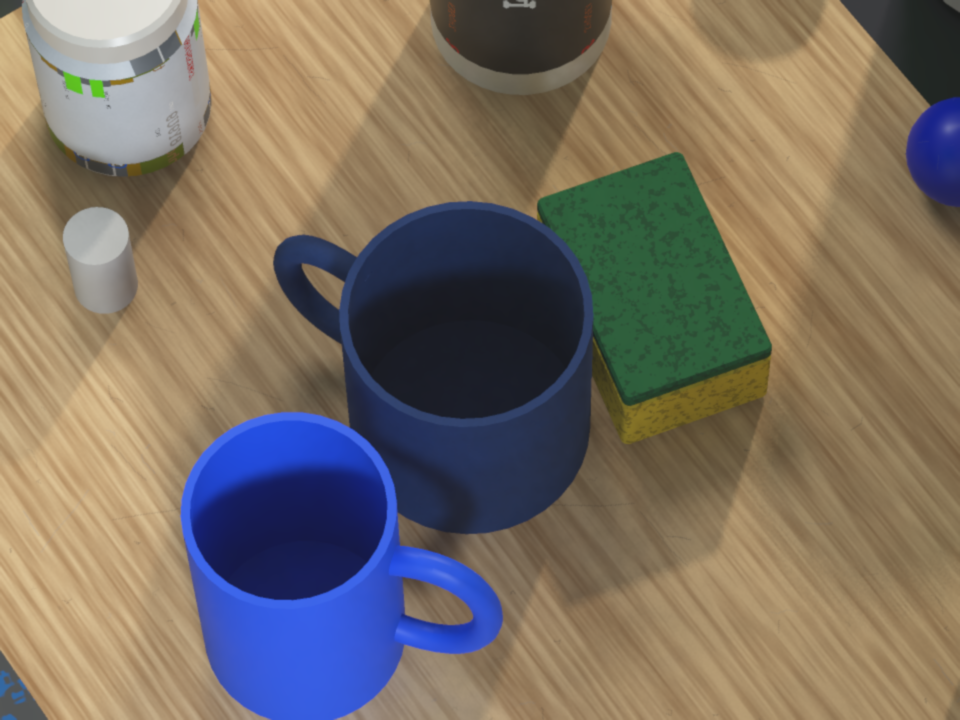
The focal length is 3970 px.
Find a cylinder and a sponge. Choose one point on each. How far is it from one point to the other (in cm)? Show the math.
Cylinder: at (100, 260), depth: about 140.6 cm
Sponge: at (660, 298), depth: about 139.6 cm
Difference across the image: about 19.8 cm
Depth difference = 140.6 - 139.6 = 1.0 cm
Straight-line distance = sqrt(difference across the image^2 + depth difference^2) = sqrt(19.8^2 + 1.0^2) = 19.8 cm
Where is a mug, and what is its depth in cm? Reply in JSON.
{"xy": [307, 541], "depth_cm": 139.3}
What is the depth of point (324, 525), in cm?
137.9
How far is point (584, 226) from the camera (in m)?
1.409
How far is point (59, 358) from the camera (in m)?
1.431
